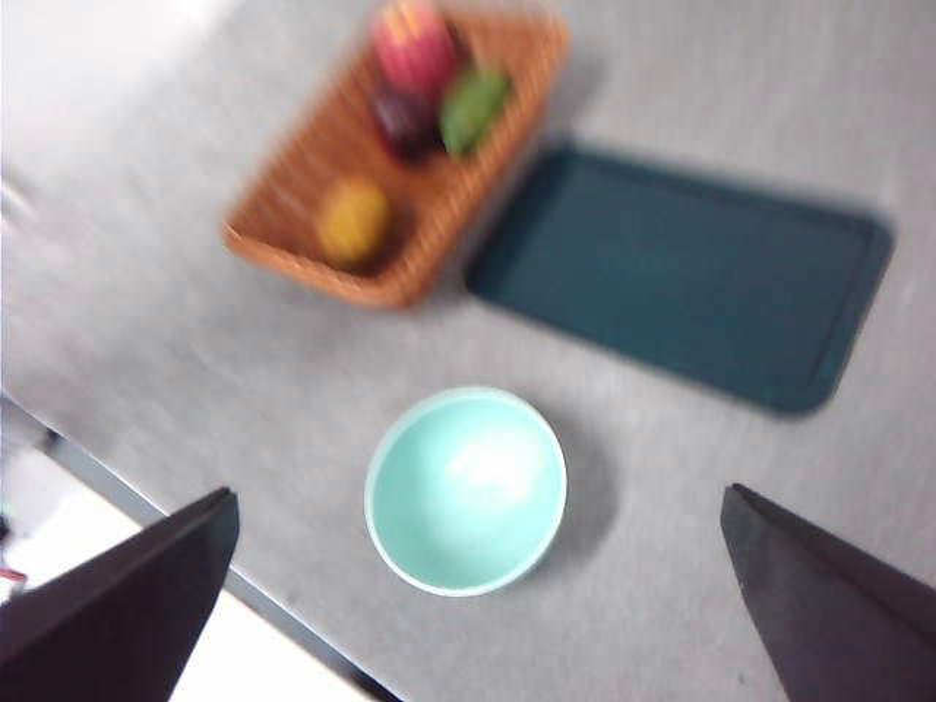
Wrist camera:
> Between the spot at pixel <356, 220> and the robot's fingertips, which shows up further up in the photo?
the spot at pixel <356, 220>
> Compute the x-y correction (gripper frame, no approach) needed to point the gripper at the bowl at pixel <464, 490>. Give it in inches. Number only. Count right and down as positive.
[-0.4, 6.6]
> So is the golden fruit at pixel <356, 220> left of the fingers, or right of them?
left
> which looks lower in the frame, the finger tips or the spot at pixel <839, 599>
the spot at pixel <839, 599>
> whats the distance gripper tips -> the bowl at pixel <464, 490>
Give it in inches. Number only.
12.2
